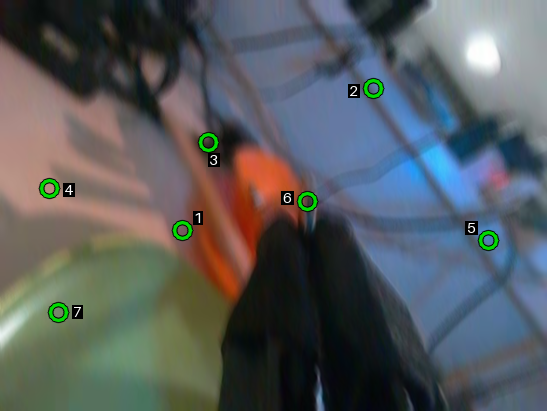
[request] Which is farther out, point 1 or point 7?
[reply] Point 1.
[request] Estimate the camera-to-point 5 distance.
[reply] Roughly 0.479 m.
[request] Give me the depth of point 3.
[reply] Roughly 0.426 m.
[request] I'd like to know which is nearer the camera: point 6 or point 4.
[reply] Point 6.
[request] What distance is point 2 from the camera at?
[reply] Roughly 0.458 m.
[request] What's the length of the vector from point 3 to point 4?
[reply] Roughly 0.243 m.
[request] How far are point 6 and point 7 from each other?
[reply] Roughly 0.121 m.
